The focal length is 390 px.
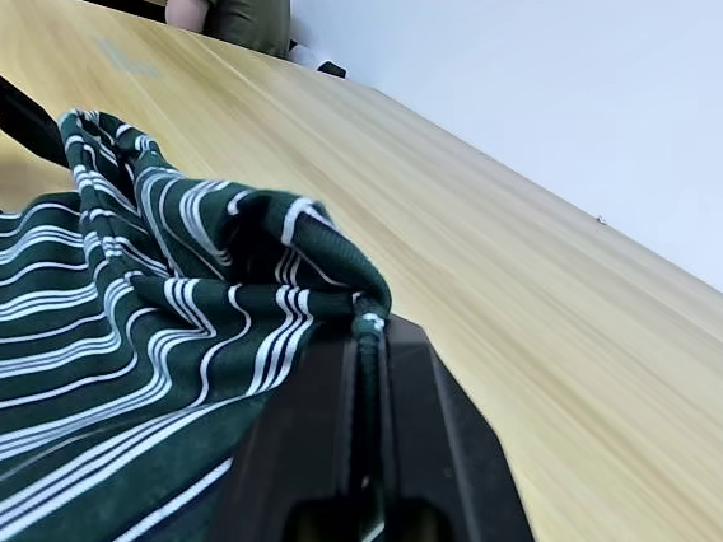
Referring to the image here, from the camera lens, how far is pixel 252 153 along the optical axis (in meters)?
0.408

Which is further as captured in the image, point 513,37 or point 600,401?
point 513,37

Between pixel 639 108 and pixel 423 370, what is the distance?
74.2 cm

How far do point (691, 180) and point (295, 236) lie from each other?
2.333 ft

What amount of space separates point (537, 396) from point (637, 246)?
1.792ft

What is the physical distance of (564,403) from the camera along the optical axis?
244mm

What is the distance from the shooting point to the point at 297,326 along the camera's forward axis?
0.101 meters

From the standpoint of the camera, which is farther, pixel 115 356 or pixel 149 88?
pixel 149 88

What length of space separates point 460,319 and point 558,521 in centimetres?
13.8

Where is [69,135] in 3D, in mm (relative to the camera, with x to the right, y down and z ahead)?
(-154, -71, 212)

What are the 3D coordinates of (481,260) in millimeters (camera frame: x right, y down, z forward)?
(120, -11, 382)

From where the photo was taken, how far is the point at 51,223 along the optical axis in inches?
7.56

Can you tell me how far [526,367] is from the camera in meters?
0.264

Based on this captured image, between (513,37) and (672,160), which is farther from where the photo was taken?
(513,37)

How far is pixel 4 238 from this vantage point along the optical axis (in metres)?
0.183

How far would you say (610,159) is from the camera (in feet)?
2.129

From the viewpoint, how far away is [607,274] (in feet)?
1.569
